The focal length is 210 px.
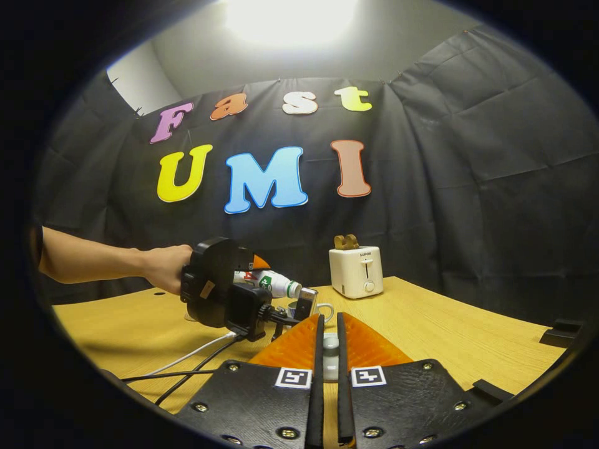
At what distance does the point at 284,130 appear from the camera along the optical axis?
2.964 feet

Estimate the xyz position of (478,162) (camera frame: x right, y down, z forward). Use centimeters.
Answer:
(59.2, -25.1, 42.9)

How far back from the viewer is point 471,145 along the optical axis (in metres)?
0.448

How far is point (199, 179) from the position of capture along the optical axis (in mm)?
836

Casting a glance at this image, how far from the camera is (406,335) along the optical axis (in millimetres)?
249

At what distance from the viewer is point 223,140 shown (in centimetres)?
90.8

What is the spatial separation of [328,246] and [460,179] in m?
0.599

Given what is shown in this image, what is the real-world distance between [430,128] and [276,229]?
84.5 centimetres

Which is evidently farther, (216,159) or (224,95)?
(224,95)

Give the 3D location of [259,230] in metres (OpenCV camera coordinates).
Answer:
(-0.165, 0.027, 0.810)

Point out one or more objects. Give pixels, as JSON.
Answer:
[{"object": "small pale lid", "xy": [330, 345]}]

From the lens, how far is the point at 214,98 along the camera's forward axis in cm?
101.5

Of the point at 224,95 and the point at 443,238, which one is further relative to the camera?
the point at 224,95

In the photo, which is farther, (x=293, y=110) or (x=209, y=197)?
(x=293, y=110)

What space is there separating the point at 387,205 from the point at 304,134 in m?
0.558

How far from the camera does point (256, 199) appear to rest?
0.824 m

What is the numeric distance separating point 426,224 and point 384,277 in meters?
0.303

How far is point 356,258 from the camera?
52.8 cm
